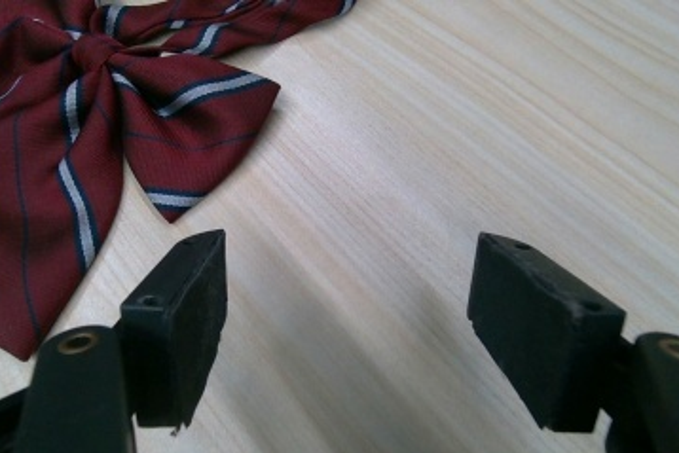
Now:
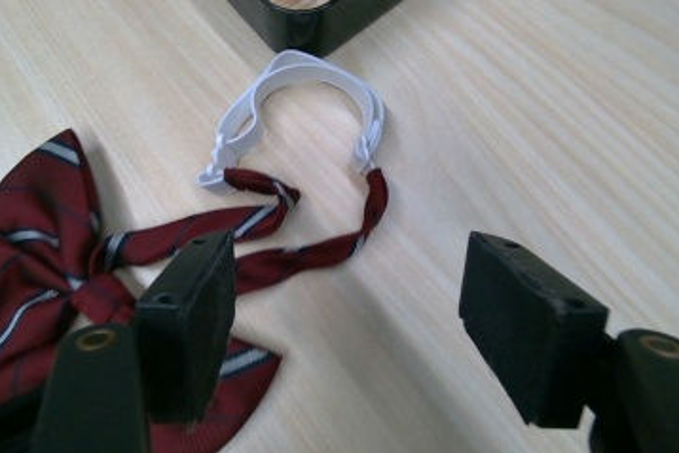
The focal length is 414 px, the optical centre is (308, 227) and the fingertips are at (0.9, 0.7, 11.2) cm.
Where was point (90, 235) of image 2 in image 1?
[90, 3]
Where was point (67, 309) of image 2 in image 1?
[68, 65]
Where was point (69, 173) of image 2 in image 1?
out of view
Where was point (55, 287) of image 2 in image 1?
[57, 42]
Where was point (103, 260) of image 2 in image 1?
[104, 23]
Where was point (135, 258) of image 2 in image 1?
[133, 29]
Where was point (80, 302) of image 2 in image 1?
[80, 50]
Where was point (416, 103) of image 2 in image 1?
out of view
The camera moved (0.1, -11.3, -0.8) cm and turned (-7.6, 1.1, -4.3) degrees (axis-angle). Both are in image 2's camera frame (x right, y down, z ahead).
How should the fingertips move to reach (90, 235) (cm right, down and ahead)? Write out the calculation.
Same point in image 1: (90, 3)
Lens distortion: small
Corrected for the turn = (90, 3) rotated by (7.6, -1.1, 4.3) degrees = (81, -95)
Disparity in y = -95 - 235 = -330 px
Pixels from centre = -95 - 227 = -322 px
Depth = (focal length * move down - pixels from centre * move ahead) / disparity = (414 * (-11.3) - (-322) * (-0.8)) / (-330) = (-4678.2 - 257.6) / (-330) = -4935.8 / (-330) = 15.0 cm
Right of the camera = (x - centre x) * depth / focal length = (90 - 308) * 15.0 / 414 = -7.9 cm
Down from the camera = (y - centre y) * depth / focal length = (235 - 227) * 15.0 / 414 = 0.3 cm
Offset = (right, down, depth) - fingertips = (-7.9, 0.3, 15.0) - (0.9, 0.7, 11.2) = (-8.8, -0.4, 3.8) cm
Between the fingers? no
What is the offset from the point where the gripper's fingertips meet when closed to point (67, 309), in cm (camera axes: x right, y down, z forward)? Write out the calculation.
Same point in image 1: (68, 65)
Lens distortion: small
Corrected for the turn = (68, 65) rotated by (7.6, -1.1, 4.3) degrees = (56, -24)
Disparity in y = -24 - 309 = -333 px
Pixels from centre = -24 - 227 = -251 px
Depth = (focal length * move down - pixels from centre * move ahead) / disparity = (414 * (-11.3) - (-251) * (-0.8)) / (-333) = (-4678.2 - 200.8) / (-333) = -4879 / (-333) = 14.7 cm
Right of the camera = (x - centre x) * depth / focal length = (67 - 308) * 14.7 / 414 = -8.6 cm
Down from the camera = (y - centre y) * depth / focal length = (309 - 227) * 14.7 / 414 = 2.9 cm
Offset = (right, down, depth) - fingertips = (-8.6, 2.9, 14.7) - (0.9, 0.7, 11.2) = (-9.5, 2.2, 3.5) cm
Between the fingers? no
